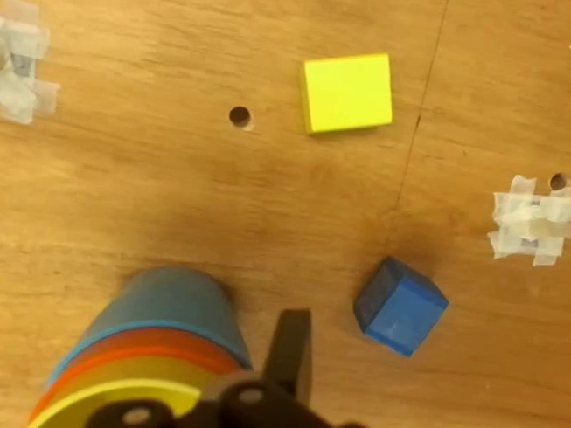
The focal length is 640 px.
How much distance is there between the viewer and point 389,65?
261 mm

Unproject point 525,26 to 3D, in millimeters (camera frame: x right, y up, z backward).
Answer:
(109, 86, -289)

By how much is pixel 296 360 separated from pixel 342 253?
0.186 metres

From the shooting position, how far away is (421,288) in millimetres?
290

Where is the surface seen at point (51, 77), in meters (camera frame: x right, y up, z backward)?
(-0.095, 0.056, -0.281)

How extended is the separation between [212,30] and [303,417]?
0.208 m

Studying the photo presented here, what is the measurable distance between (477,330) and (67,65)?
0.233 meters

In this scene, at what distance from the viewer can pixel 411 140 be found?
0.299 meters

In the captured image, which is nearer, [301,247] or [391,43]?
[391,43]

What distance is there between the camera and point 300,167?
0.982 ft

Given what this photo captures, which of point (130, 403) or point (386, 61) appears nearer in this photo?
point (130, 403)

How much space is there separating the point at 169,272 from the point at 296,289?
6.2cm

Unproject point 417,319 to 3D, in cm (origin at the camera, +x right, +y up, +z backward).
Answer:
(6.2, -4.9, -29.3)

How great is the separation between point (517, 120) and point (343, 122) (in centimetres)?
9.4

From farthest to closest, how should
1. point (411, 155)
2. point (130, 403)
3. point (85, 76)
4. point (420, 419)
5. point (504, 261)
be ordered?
point (420, 419) → point (504, 261) → point (411, 155) → point (85, 76) → point (130, 403)

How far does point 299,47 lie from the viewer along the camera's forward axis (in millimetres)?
284

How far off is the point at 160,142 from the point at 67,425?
126 mm

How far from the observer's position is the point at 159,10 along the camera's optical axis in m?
0.277

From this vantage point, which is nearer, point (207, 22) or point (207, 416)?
point (207, 416)

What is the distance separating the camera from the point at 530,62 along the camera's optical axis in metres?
0.293

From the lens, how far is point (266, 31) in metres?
0.282

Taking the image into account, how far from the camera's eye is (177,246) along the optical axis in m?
0.305

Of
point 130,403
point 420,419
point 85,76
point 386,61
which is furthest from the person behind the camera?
point 420,419
